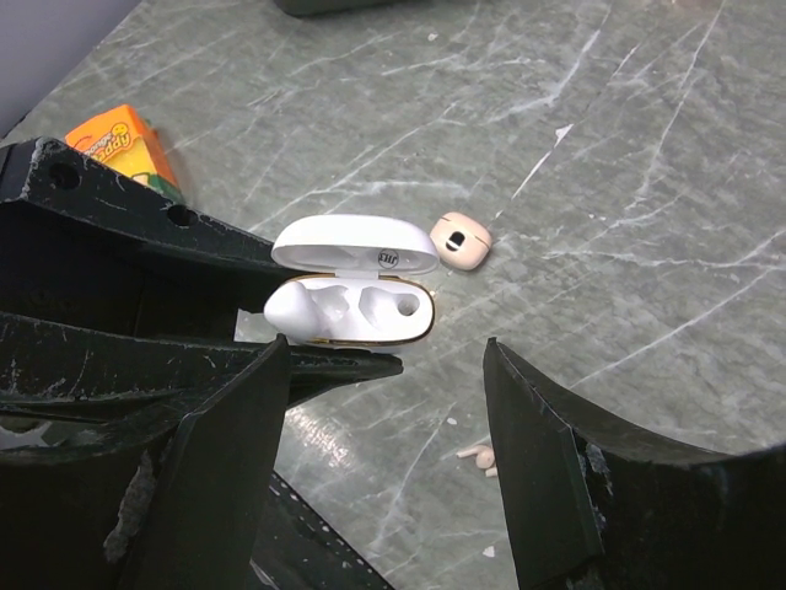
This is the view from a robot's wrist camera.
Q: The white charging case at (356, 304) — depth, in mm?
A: 157 millimeters from the camera.
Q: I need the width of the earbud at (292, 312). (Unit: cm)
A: 1.5 centimeters, roughly.
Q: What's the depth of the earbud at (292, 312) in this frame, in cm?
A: Around 15.4 centimeters.
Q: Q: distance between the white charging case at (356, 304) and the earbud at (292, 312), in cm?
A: I'd say 2.0 centimeters.
